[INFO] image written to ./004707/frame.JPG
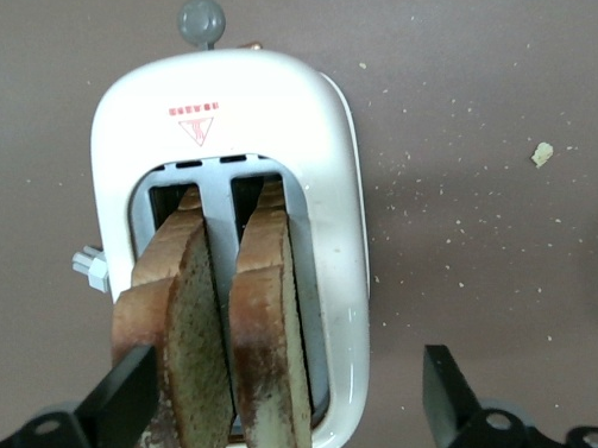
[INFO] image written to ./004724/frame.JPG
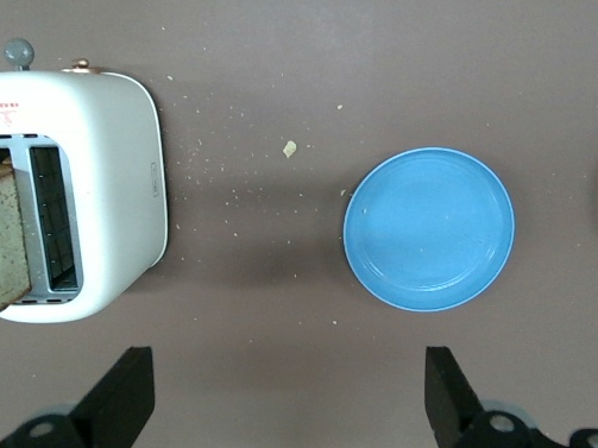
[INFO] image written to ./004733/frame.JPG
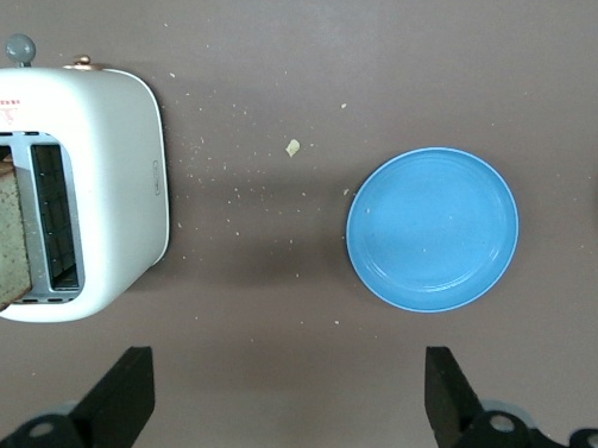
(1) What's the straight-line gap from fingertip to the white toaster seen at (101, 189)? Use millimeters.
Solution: 290 millimetres in a straight line.
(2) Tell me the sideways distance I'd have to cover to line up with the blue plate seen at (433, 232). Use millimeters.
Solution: It comes to 145 millimetres right.
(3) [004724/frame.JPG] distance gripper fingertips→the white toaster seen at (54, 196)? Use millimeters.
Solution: About 343 millimetres straight-line.
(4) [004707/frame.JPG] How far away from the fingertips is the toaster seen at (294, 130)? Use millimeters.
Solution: That's about 101 millimetres.
